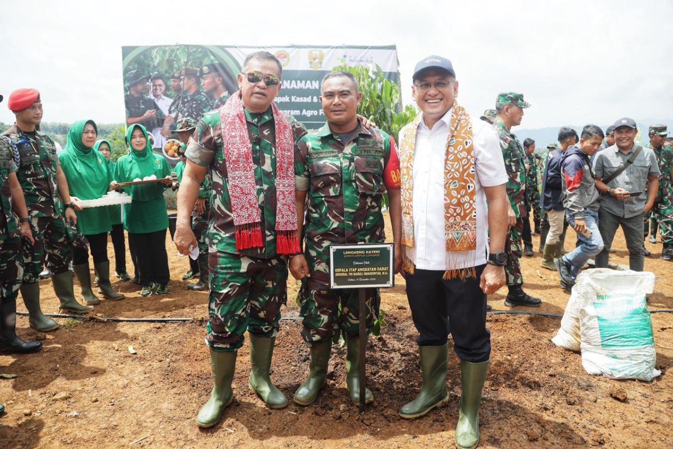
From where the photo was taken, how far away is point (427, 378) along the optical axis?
2.77 metres

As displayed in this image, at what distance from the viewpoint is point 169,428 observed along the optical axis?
8.71 ft

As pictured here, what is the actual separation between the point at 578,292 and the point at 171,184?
14.9 feet

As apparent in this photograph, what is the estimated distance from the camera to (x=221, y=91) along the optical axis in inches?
396

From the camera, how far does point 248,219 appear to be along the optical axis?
2531 millimetres

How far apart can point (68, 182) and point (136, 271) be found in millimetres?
1619

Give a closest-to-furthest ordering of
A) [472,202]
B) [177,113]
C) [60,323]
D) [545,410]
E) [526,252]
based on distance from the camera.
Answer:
[472,202], [545,410], [60,323], [526,252], [177,113]

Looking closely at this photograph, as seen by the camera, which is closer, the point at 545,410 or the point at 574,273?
the point at 545,410

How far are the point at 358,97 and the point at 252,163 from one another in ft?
2.64

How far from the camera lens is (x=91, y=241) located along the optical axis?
5.21m

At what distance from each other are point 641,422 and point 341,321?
1975mm

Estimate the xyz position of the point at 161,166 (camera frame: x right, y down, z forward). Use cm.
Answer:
(-230, -77, 559)

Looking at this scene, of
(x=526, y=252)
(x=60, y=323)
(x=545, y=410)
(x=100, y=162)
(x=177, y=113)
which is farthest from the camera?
(x=177, y=113)

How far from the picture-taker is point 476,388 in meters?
2.51

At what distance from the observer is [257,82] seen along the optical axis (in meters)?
2.55

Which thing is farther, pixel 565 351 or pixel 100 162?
pixel 100 162

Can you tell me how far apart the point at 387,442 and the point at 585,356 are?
1.89 m

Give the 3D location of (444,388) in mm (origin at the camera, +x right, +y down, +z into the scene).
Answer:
(722, 1097, 2838)

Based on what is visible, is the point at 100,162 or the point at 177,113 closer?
the point at 100,162

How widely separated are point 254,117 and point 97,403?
2261 millimetres

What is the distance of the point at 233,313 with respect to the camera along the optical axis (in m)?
2.61

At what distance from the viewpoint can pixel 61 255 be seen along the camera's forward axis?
452cm

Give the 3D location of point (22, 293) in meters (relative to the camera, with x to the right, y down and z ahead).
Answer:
(-3.11, 0.69, 4.21)
